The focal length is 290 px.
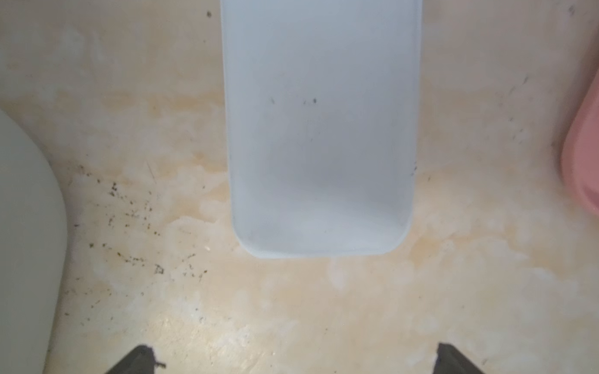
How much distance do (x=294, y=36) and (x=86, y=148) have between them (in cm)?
12.2

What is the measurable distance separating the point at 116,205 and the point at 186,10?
0.340 ft

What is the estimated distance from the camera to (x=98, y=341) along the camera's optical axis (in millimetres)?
169

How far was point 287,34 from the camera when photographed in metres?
0.121

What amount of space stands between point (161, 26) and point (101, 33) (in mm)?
31

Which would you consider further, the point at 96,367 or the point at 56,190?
the point at 96,367

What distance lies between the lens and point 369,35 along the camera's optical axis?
0.125 m

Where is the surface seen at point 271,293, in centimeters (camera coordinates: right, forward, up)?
(-1.7, 17.2, -5.9)

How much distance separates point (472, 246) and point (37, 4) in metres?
0.265

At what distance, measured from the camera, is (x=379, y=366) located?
18.4 centimetres

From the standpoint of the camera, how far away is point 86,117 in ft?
0.495

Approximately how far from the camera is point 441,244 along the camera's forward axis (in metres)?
0.175

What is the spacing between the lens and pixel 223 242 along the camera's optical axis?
0.166 meters

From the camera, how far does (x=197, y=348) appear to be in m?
0.174

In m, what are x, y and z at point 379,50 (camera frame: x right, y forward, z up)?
(0.035, 0.126, 0.055)

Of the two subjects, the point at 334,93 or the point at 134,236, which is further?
the point at 134,236

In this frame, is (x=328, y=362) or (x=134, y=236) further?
(x=328, y=362)

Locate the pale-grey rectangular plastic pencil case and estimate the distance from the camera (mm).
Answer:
(319, 91), 126 mm
